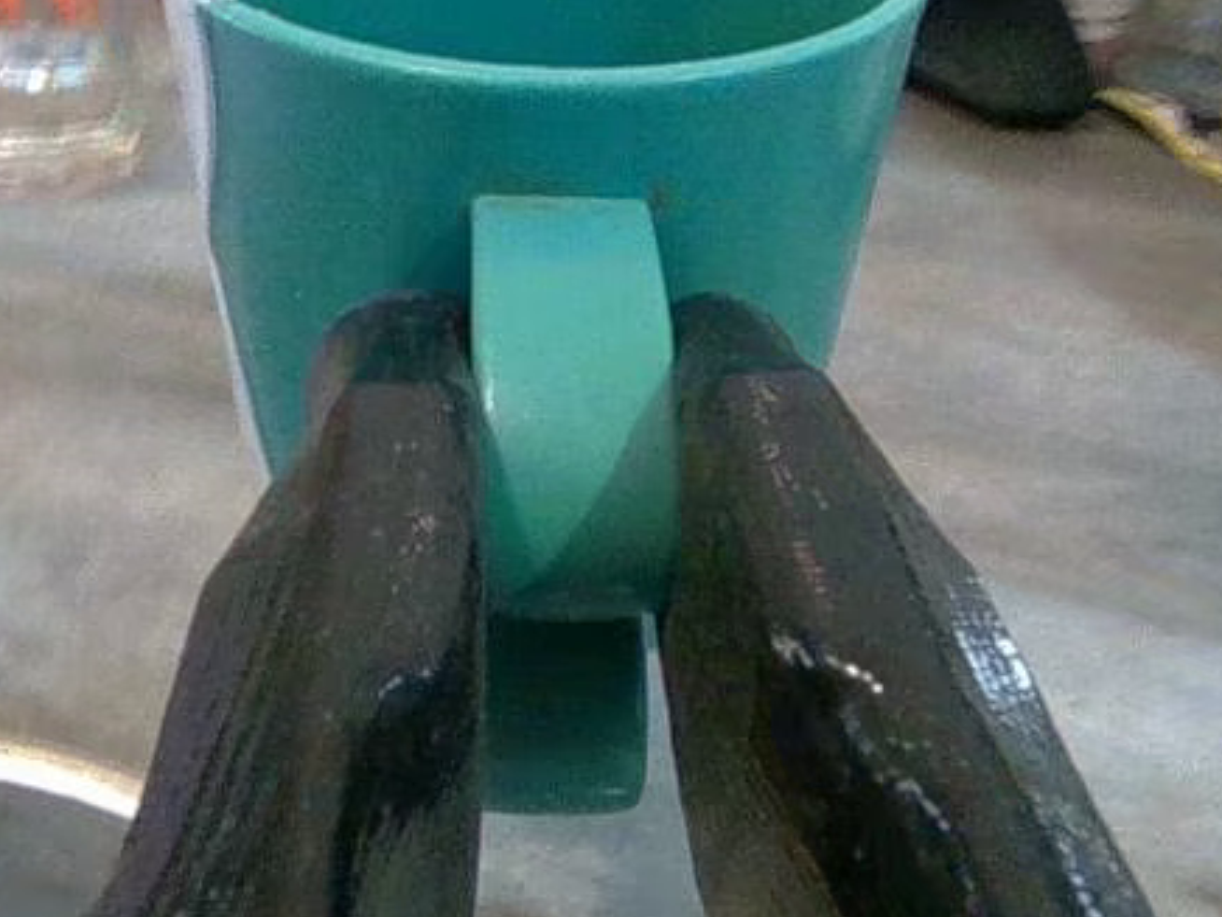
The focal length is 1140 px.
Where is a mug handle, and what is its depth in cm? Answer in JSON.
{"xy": [567, 396], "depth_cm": 7.8}
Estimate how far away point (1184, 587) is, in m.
0.224
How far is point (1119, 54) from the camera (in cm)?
43.7
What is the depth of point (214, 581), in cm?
6.6
